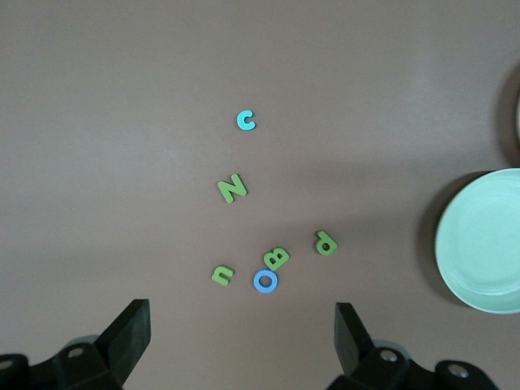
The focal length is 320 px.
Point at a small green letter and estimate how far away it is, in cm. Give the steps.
Position in the image: (275, 259)
Edge pixels: (267, 265), (284, 250)
Size in the image = √((284 − 267)² + (265 − 250)²) = 23 px
True size ≈ 3.1 cm
Distance from the camera = focal length × true size / size in the image = 320 × 3.1 / 23 = 43.1 cm
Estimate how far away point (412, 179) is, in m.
0.430
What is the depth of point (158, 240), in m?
0.432
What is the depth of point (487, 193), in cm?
42.4
